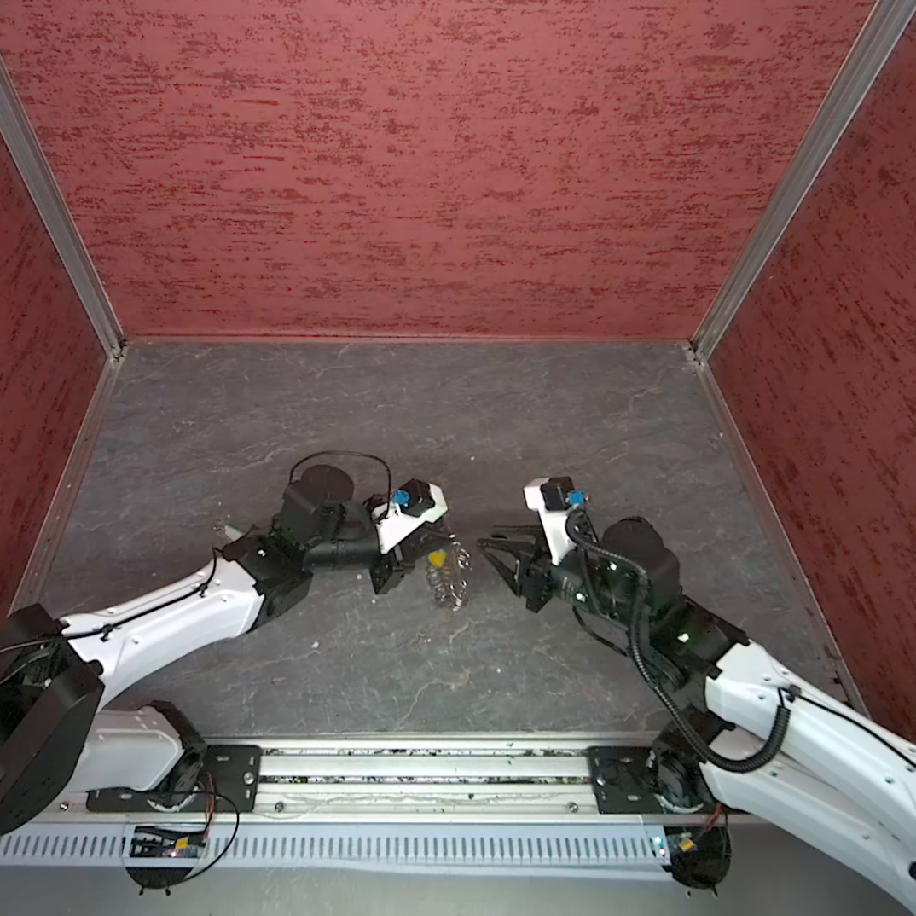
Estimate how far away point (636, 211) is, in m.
1.044
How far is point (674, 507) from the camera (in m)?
1.007
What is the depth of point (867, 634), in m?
0.855
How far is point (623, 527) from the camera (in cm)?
63.0
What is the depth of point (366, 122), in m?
0.919
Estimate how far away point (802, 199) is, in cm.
99.9
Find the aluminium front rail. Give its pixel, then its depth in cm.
(549, 783), 76.4 cm
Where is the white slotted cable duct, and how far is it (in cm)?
(72, 851), 71.1 cm
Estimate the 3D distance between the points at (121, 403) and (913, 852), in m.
1.167
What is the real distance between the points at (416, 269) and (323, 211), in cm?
20.1
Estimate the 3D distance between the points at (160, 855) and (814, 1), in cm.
134.7
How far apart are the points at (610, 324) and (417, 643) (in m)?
0.744
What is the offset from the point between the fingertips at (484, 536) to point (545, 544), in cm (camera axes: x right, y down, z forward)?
5.3, -1.1, -8.7
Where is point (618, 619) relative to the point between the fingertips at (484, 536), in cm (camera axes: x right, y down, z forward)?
11.9, 5.8, -12.8
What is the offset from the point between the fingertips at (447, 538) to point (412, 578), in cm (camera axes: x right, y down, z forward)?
-3.6, 9.5, 15.6
